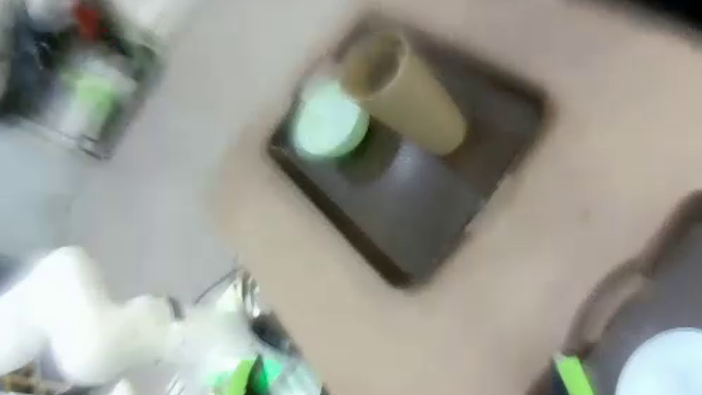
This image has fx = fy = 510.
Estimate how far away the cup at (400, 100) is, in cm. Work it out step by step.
True span ≈ 7.4 cm
Endpoints: (380, 121), (429, 71)
Span in the image = √((429 − 380)² + (121 − 71)²) = 70 px
Distance from the camera = focal length × true span / span in the image = 510 × 7.4 / 70 = 53.9 cm
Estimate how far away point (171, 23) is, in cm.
356.1
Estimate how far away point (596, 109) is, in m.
0.526
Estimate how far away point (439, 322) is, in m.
0.559
